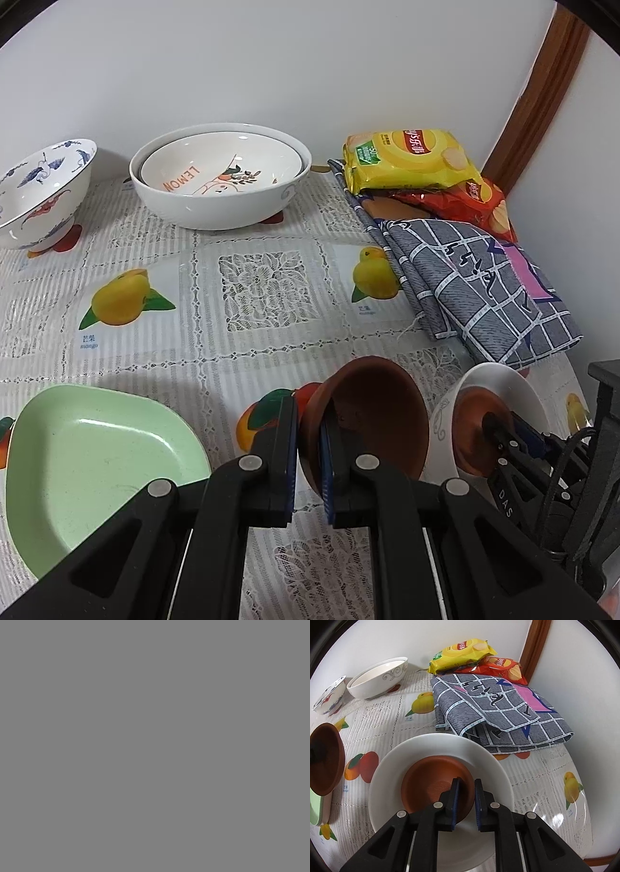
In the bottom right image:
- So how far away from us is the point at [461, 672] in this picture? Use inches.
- 11.3 inches
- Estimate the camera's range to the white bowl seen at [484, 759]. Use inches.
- 4.3 inches
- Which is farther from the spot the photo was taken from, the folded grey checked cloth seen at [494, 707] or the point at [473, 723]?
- the folded grey checked cloth seen at [494, 707]
